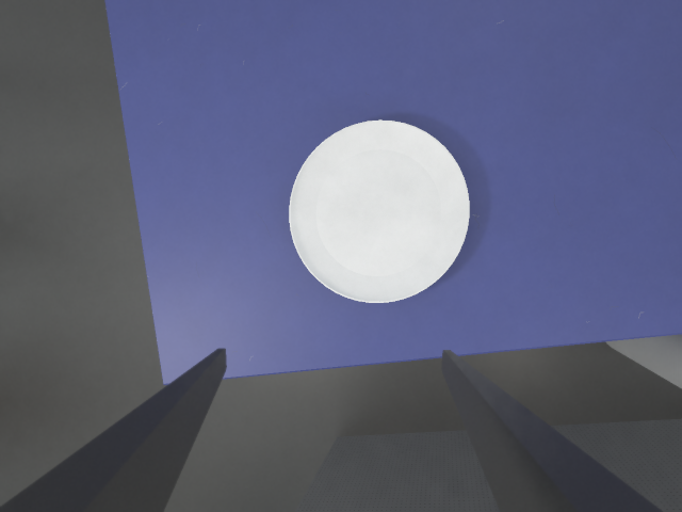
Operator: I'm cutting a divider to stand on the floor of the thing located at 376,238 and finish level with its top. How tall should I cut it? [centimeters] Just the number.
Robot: 1.3
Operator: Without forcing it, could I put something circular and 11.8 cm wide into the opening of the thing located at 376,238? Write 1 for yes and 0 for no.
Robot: 1
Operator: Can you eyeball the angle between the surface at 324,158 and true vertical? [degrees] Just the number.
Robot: 65
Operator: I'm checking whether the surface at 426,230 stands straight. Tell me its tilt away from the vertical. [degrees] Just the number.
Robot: 90
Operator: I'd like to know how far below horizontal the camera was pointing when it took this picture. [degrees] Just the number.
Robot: 75
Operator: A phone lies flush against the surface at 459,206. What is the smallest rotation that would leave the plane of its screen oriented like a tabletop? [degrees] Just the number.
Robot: 28
